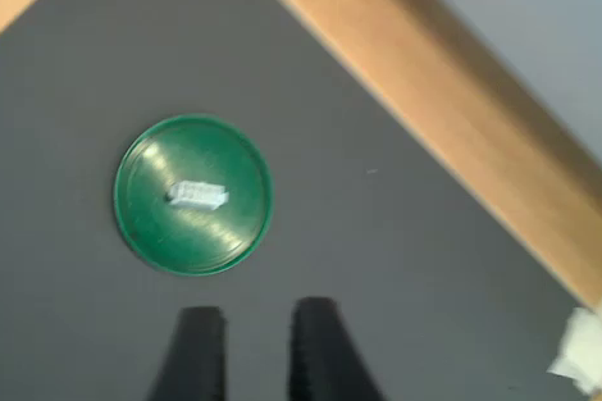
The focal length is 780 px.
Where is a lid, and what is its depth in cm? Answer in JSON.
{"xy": [144, 227], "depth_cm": 40.4}
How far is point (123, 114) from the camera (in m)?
0.410
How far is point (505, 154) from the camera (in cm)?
45.0
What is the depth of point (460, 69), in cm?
44.8
